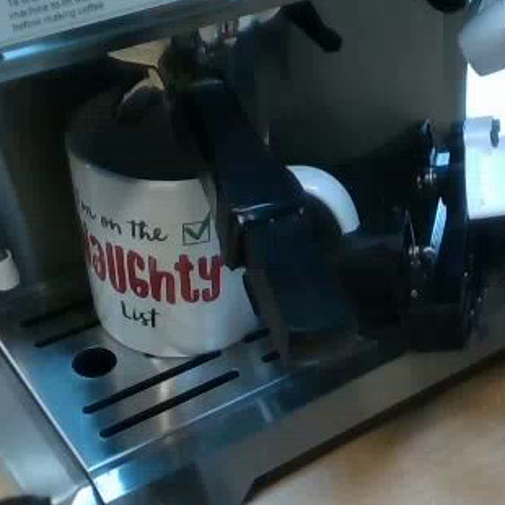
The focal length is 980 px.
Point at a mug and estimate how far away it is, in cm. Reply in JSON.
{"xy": [166, 297], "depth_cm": 40.5}
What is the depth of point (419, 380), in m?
0.47
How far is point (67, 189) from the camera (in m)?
0.43
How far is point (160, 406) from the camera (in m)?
0.41
